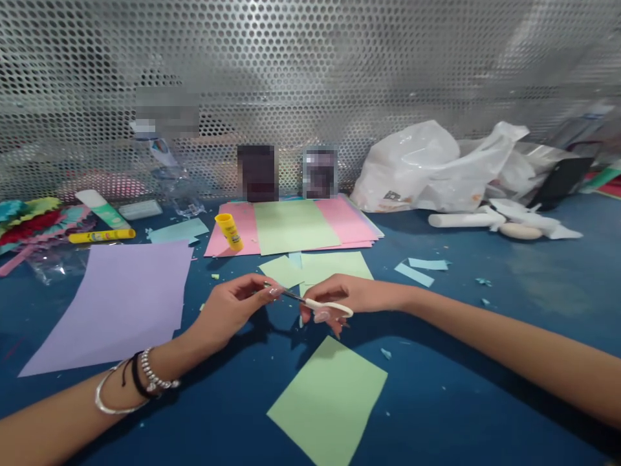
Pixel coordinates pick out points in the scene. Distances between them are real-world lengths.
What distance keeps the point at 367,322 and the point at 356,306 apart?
0.184ft

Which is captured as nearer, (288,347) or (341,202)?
(288,347)

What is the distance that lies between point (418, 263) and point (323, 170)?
1.159ft

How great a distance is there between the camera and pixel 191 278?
0.299m

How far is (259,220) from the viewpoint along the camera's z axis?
0.438 metres

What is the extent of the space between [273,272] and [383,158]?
36.9cm

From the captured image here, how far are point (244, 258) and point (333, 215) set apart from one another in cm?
23.6

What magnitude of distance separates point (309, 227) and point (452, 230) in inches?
11.42

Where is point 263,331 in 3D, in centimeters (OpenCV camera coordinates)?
(-5.8, 16.1, 24.6)

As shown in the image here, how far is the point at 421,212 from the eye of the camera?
0.508 meters

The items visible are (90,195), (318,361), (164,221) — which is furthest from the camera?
(164,221)

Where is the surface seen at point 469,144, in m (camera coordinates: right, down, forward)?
(0.375, -0.282, 0.530)

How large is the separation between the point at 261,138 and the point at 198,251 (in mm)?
808

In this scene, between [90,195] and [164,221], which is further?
[164,221]

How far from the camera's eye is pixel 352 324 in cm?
25.1

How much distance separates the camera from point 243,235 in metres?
0.391

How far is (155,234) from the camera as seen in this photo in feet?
1.247

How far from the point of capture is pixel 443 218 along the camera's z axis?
43.6 centimetres

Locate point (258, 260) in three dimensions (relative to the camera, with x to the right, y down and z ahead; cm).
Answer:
(-9.1, 6.2, 34.2)

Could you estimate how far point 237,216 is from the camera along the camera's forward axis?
0.446m

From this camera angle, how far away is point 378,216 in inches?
18.76

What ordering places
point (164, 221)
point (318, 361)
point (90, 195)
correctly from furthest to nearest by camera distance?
point (164, 221) → point (90, 195) → point (318, 361)

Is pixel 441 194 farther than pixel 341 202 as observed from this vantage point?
No
